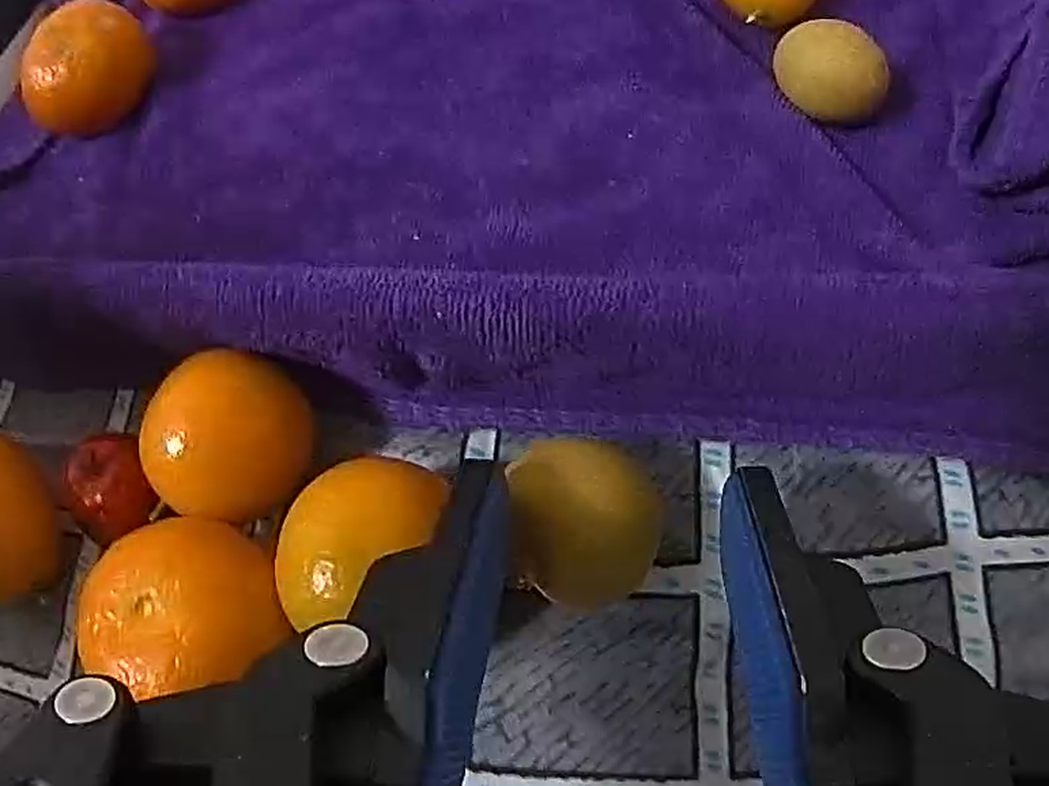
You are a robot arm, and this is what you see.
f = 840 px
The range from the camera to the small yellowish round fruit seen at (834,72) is 168 mm.
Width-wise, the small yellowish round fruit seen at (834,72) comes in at 26 mm.
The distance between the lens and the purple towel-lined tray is 185 mm.
